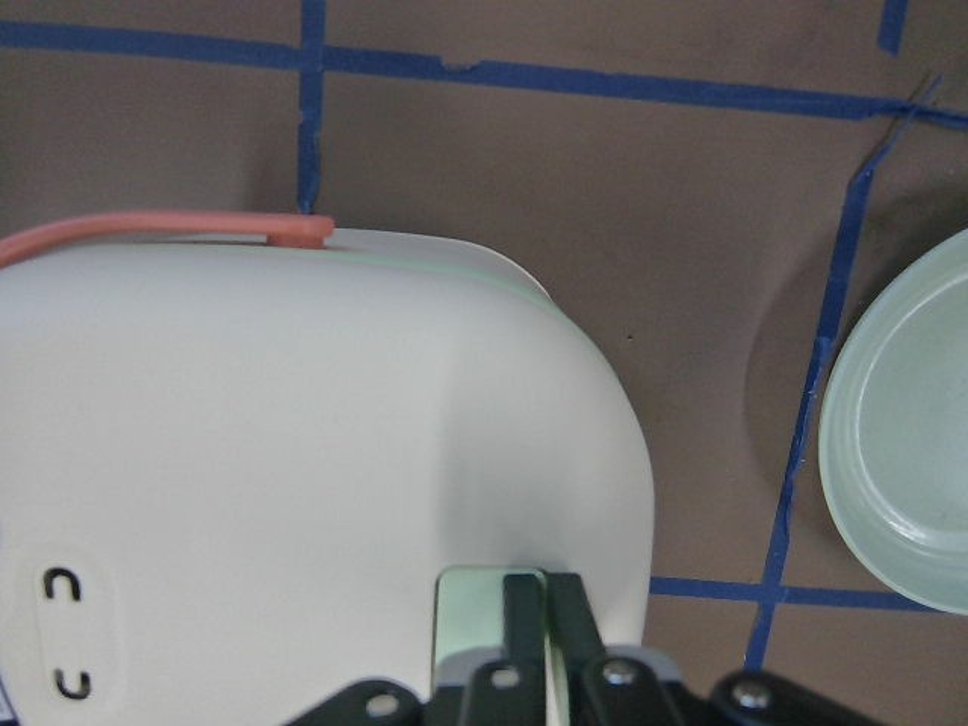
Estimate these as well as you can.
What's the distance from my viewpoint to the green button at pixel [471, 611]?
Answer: about 15.7cm
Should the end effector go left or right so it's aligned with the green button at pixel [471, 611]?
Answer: left
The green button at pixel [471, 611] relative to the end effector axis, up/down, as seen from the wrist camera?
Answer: 0.3cm up
